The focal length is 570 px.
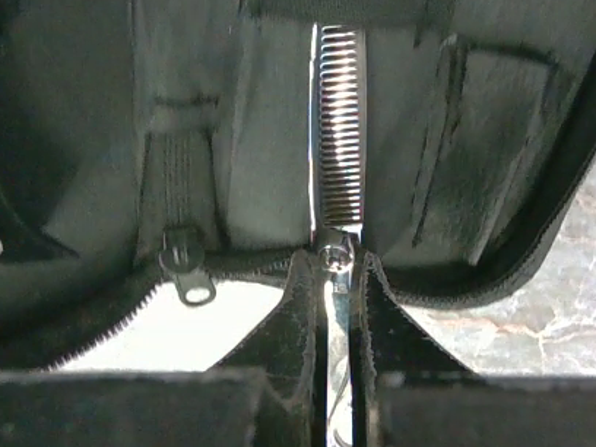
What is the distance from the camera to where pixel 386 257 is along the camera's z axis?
0.503 feet

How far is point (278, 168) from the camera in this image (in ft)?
0.471

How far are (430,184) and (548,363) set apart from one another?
8.1 cm

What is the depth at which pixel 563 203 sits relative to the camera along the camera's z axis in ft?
0.444

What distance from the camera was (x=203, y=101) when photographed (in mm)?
134

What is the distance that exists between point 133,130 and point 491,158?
0.277 feet

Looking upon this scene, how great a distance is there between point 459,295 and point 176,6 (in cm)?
10.0

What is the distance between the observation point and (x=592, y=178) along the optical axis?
14.1cm

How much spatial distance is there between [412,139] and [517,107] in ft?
0.083

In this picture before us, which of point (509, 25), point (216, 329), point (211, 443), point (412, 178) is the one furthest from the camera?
point (216, 329)

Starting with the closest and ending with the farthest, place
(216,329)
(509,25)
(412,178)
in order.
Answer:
(509,25)
(412,178)
(216,329)

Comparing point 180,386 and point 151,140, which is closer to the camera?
point 180,386

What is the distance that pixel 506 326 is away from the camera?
17.1cm

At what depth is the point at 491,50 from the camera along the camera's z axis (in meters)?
0.121

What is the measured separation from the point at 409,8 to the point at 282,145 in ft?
0.145

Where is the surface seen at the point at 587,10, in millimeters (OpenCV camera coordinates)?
(63, -46, 116)

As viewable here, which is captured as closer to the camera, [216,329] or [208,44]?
[208,44]

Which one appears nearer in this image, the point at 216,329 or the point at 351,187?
the point at 351,187

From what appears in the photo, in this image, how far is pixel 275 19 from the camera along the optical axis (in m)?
0.123

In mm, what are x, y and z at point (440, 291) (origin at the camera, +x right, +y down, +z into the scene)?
(39, 18, 153)

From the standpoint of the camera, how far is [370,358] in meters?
0.082

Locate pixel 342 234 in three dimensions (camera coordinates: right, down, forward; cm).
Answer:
(1.2, 0.3, 14.6)
